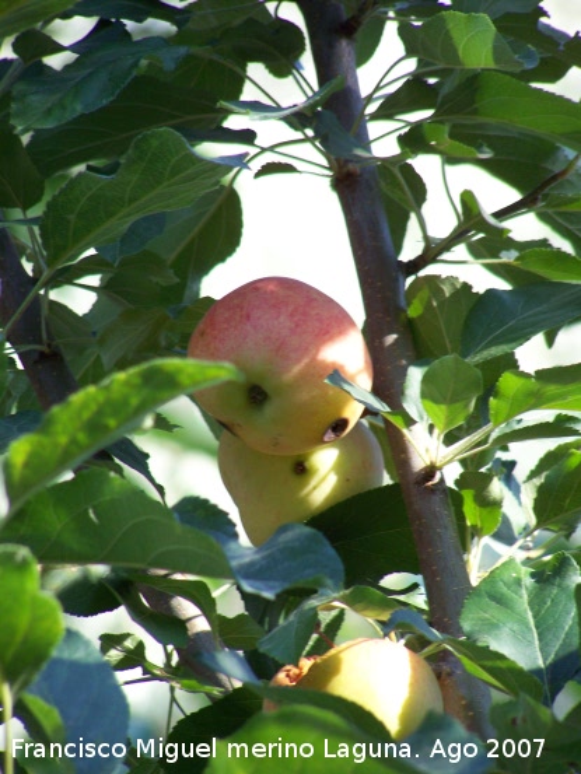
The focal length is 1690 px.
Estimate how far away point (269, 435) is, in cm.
60.3
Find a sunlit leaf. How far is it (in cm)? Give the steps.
Pixel: (126, 193)
Edges: (42, 238), (199, 157)
Apparent span = √((199 − 42)² + (238 − 157)²) = 177 px
Real span ≈ 6.0 cm
Distance from the camera = focal length × real span ÷ apparent span = 1690 × 6.0 ÷ 177 = 57.3 cm
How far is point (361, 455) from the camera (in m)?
0.646
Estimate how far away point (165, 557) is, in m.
0.473
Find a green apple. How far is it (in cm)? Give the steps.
Pixel: (282, 364)
Edges: (240, 287), (325, 442)
Apparent span = √((325 − 240)² + (442 − 287)²) = 177 px
Real span ≈ 6.3 cm
Distance from the camera = focal length × real span ÷ apparent span = 1690 × 6.3 ÷ 177 = 60.2 cm
